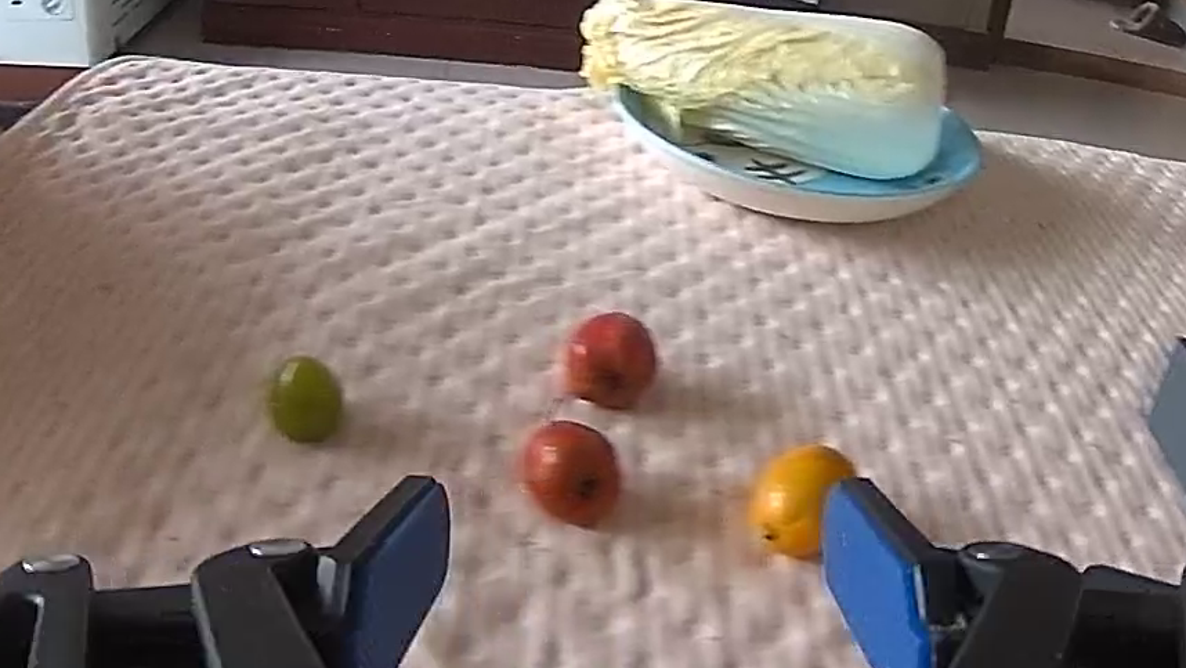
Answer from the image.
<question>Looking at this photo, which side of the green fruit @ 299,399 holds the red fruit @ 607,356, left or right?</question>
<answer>right</answer>
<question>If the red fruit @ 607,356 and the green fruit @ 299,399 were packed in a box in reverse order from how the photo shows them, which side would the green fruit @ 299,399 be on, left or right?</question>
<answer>right</answer>
